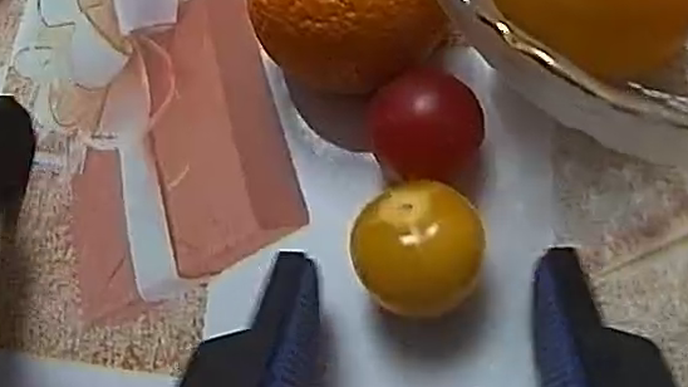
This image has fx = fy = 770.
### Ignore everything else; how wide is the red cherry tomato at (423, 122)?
Roughly 19 mm.

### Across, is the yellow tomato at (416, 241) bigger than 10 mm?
Yes.

